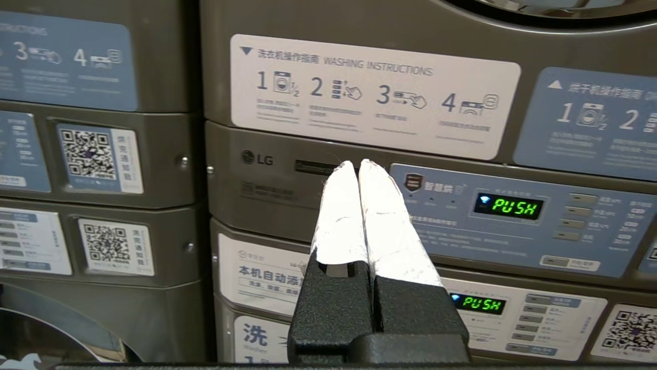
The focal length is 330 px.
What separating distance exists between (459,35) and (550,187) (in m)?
0.185

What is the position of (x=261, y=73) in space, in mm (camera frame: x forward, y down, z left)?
(347, -115, 71)

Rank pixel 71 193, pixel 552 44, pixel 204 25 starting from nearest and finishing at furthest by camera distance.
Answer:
pixel 552 44 < pixel 204 25 < pixel 71 193

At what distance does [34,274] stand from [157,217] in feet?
0.729

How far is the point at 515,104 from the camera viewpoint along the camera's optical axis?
0.320m

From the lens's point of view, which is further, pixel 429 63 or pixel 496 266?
pixel 496 266

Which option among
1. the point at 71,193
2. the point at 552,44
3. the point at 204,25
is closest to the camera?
the point at 552,44

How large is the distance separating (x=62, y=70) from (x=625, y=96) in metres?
0.588

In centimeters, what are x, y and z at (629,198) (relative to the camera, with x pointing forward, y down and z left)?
(34.9, 1.4, -31.5)

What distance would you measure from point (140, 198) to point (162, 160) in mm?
63

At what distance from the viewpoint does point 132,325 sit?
0.534 metres

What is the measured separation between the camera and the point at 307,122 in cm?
35.7

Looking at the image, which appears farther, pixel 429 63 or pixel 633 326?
pixel 633 326

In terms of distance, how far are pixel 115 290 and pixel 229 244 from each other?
0.726ft

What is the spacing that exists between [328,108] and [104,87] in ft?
0.874

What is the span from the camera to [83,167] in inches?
16.94

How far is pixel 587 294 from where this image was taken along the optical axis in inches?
15.88

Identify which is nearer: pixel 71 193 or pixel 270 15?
pixel 270 15

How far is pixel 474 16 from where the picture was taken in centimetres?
29.9

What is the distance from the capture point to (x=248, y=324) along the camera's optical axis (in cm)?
48.4

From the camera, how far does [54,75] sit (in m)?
0.383

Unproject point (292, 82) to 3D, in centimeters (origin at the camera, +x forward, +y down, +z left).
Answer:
(34.4, -10.5, 3.8)

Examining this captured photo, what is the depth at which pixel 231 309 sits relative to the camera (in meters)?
0.484
